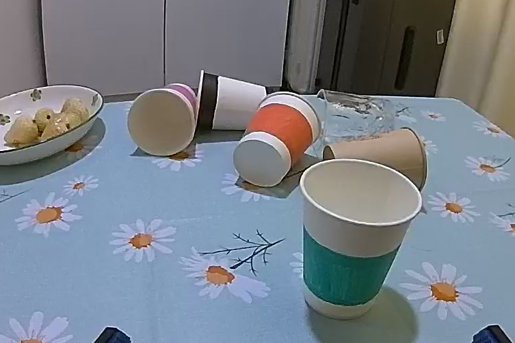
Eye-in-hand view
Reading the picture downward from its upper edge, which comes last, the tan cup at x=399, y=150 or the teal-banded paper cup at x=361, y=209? the teal-banded paper cup
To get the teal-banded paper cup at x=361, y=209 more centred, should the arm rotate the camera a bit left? no
